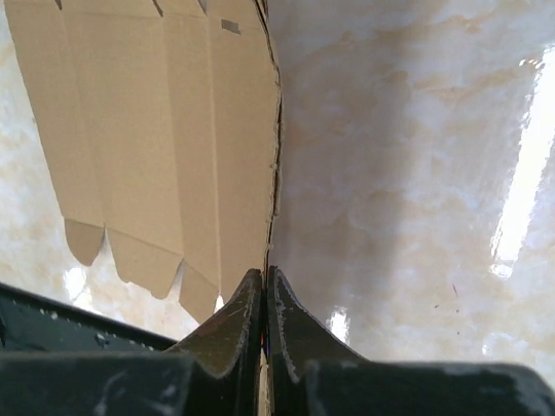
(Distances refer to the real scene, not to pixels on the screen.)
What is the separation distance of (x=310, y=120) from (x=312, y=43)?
0.044m

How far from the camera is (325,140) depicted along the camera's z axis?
0.830 ft

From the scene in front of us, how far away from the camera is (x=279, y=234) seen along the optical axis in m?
0.291

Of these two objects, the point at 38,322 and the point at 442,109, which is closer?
the point at 442,109

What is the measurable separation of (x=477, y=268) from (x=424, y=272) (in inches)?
1.23

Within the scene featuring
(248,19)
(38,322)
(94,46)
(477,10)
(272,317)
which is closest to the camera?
(272,317)

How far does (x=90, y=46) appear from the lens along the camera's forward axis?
0.281 m

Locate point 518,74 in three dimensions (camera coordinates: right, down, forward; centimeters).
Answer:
(12.1, -6.7, 20.3)

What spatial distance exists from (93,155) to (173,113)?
0.093 metres

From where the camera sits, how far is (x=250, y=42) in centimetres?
22.3

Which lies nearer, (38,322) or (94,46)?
(94,46)

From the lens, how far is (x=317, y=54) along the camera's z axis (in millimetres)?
236

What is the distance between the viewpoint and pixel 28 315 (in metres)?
0.459

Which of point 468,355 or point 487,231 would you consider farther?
point 468,355

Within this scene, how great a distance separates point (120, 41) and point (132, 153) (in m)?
0.077

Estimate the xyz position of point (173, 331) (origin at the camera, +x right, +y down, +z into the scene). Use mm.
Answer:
(-99, 117, 377)

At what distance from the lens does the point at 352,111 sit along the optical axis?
0.241m

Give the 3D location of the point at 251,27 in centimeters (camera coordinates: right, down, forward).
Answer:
(-1.4, -9.8, 22.0)

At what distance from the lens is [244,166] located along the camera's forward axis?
0.253 metres

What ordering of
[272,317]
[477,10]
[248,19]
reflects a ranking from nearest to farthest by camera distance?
[272,317], [477,10], [248,19]

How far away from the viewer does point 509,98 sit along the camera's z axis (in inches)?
8.20

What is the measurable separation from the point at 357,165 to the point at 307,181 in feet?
0.113

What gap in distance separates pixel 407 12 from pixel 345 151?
0.267ft
